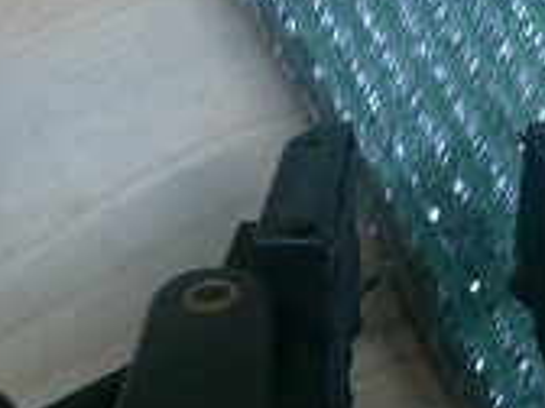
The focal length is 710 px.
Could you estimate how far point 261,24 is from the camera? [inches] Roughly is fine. Around 5 inches.
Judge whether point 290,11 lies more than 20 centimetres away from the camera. nope
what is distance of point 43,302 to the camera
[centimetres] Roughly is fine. Around 13 centimetres.
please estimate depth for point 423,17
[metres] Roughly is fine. Around 0.11 metres.
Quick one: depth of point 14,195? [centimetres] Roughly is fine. 14 centimetres from the camera.
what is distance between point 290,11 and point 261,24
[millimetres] About 17 millimetres.
